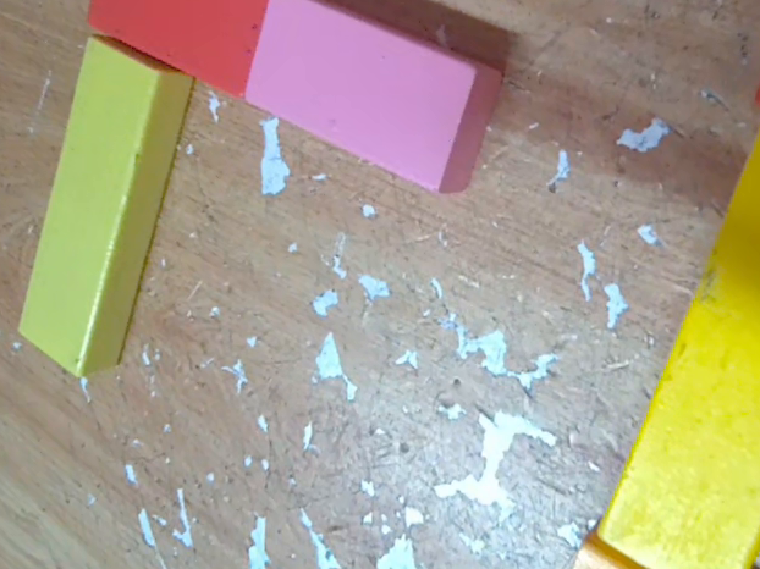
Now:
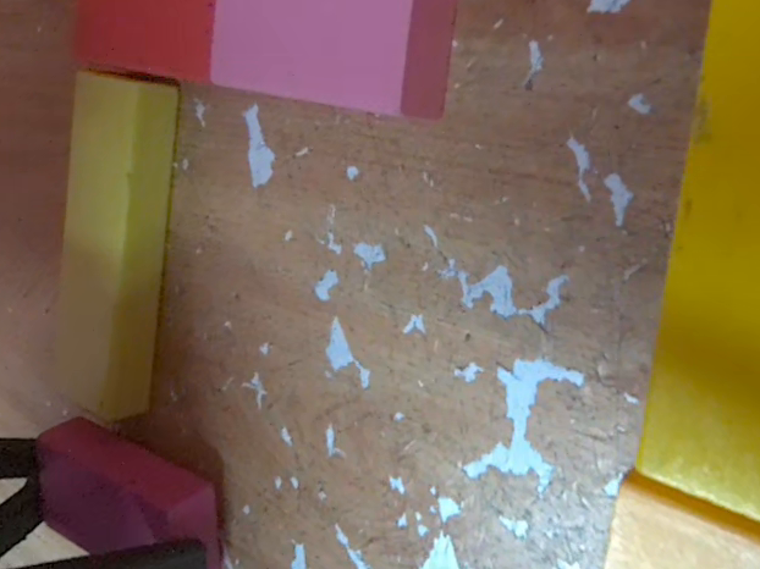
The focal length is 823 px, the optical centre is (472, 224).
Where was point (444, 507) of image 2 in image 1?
[409, 515]
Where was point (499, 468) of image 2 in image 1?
[466, 495]
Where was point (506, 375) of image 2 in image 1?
[486, 421]
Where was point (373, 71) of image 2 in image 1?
[417, 146]
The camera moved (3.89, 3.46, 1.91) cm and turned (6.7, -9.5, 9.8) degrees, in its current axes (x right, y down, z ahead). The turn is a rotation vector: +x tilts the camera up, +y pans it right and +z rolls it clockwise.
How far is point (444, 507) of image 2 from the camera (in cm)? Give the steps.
Same point in image 1: (409, 515)
Lens distortion: small, but non-square pixels can throw off triangulation
Estimated depth: about 18.2 cm
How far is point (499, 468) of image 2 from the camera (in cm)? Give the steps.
Same point in image 1: (466, 495)
Lens distortion: small, but non-square pixels can throw off triangulation
Estimated depth: about 17.4 cm
